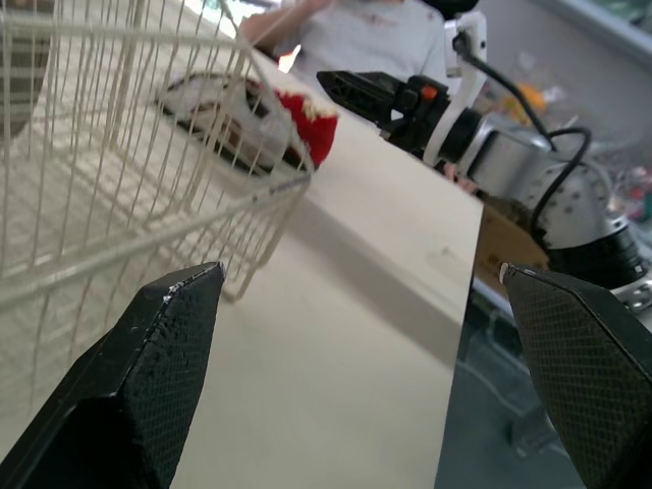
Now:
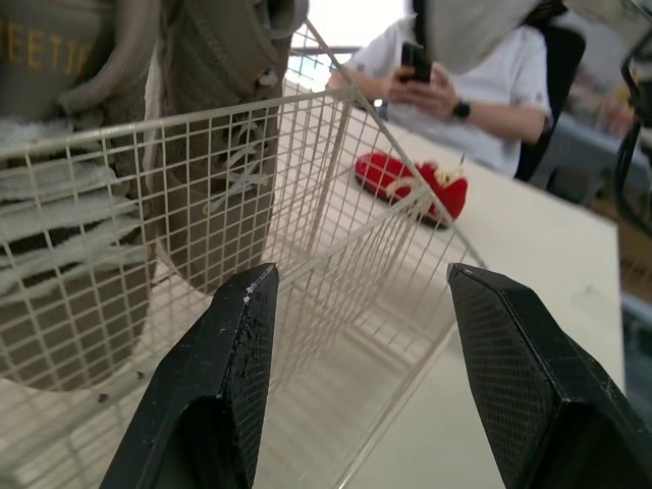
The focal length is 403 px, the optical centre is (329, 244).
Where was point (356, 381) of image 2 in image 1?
hidden
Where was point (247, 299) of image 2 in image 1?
on the gripper
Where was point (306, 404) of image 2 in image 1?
[49, 318]
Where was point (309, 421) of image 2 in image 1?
[45, 337]
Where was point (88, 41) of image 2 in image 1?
out of view
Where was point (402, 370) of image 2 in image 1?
hidden
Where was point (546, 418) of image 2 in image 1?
on the gripper
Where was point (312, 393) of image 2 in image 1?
[65, 306]
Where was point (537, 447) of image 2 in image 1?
on the gripper
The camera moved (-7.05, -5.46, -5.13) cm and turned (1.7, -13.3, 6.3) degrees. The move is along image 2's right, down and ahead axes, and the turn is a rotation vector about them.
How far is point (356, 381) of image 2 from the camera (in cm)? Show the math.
In image 1: hidden, so can't triangulate
Estimated depth ≈ 30.1 cm
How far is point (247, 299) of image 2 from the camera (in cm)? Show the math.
In image 1: it moves with the camera, so can't triangulate
Estimated depth ≈ 7.6 cm
